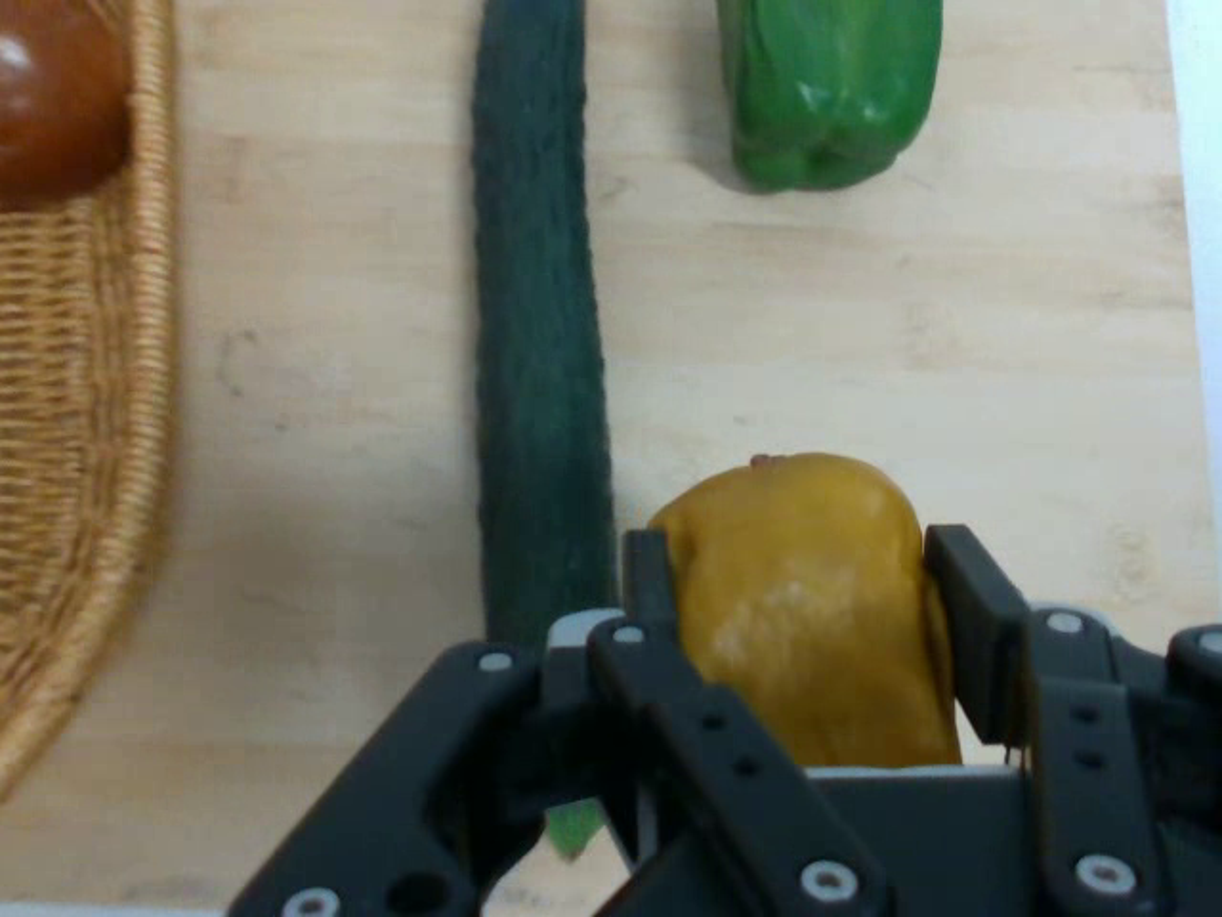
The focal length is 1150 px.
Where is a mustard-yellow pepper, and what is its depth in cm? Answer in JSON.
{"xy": [812, 604], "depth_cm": 17.6}
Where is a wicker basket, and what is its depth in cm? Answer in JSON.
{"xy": [105, 461], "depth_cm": 34.2}
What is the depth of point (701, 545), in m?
0.190
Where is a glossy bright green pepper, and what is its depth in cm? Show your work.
Location: (831, 75)
Endpoints: (730, 95), (930, 95)
Size in pixels = 930 - 730 = 200 px
True size ~ 5.8 cm
Distance = focal length * true size / size in pixels = 1150 * 5.8 / 200 = 33.4 cm
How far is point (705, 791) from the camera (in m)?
0.105
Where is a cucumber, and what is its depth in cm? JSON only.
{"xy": [541, 323], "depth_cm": 33.4}
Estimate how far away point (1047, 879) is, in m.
0.092
